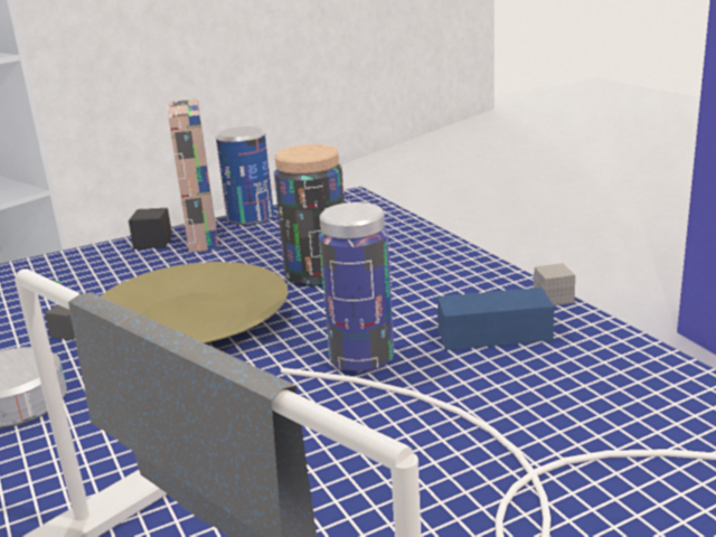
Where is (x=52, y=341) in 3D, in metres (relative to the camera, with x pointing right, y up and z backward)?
(-0.308, -0.074, -0.841)

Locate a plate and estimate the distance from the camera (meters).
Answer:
[204, 298], 0.905 meters

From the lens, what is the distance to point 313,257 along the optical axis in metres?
0.91

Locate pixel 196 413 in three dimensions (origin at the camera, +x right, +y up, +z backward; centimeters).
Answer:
(-7.6, -6.8, -39.0)

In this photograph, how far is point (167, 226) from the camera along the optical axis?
42.38 inches

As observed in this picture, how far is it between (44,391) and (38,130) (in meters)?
1.27

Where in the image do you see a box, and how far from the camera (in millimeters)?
(192, 175), 1008 millimeters

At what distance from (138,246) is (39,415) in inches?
15.29

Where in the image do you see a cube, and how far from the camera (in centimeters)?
[556,282], 83.1 centimeters

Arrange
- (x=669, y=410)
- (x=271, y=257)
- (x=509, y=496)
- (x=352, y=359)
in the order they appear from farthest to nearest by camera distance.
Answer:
(x=271, y=257), (x=352, y=359), (x=669, y=410), (x=509, y=496)

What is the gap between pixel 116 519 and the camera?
57.2 centimetres

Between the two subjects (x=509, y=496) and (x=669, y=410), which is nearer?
(x=509, y=496)

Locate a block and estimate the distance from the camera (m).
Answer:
(495, 318), 0.760 m

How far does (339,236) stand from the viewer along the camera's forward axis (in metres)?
0.69

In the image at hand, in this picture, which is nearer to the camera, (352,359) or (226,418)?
(226,418)

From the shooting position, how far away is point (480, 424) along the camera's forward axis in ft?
2.13

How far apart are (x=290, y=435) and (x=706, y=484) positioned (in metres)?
0.35

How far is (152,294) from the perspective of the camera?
35.82 inches

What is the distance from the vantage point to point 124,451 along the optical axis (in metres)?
0.66

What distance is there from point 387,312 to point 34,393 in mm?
305

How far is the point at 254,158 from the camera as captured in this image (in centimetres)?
109.2
